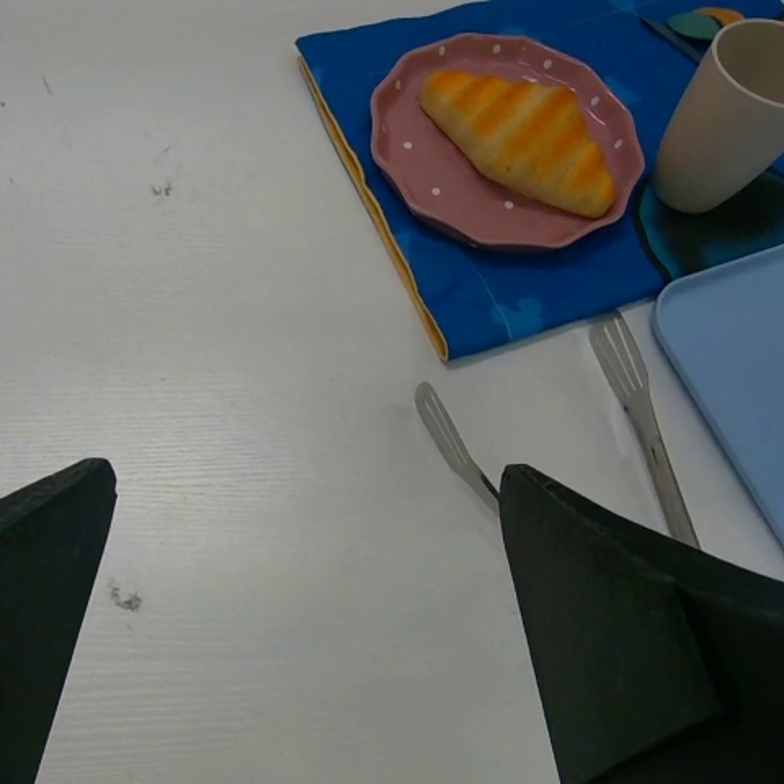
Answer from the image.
(1) Is the bread to your left, gripper-wise?
Solution: No
(2) Lateral offset direction of the pink plate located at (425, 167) relative to the TCP: left or right?
Solution: Right
(3) Quick check: fingertips to the bread, along the approach axis, how far?
Solution: Approximately 31.2 cm
(4) Must the jaws be moved left so they line up with the light-blue tray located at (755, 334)?
Solution: No
(5) How far from the tips of my gripper is the cup?
Solution: Approximately 44.4 cm
